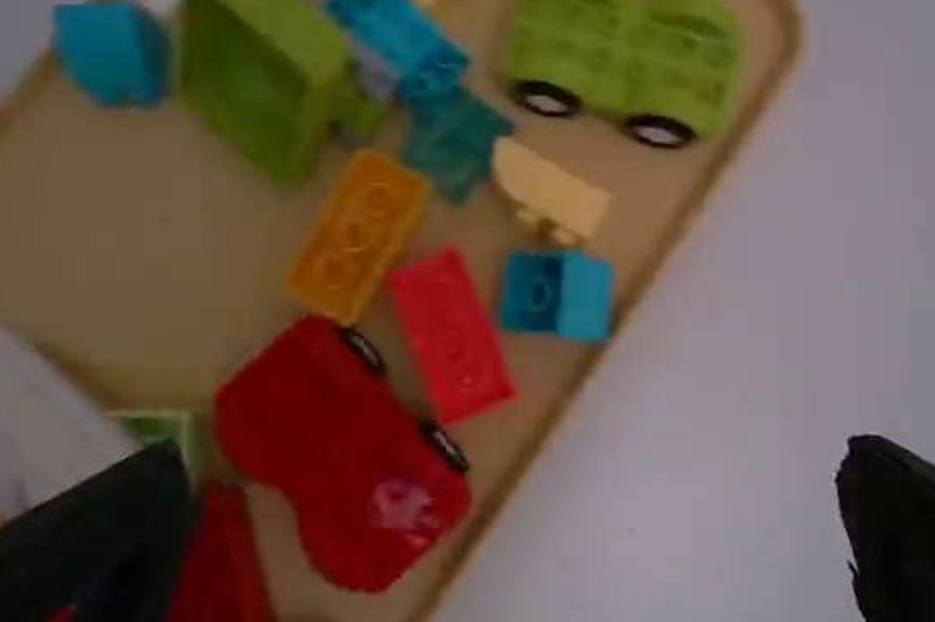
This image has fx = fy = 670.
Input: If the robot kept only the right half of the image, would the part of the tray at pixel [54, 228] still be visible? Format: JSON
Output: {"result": "no"}
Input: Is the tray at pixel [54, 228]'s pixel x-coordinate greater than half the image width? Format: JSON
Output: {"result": "no"}
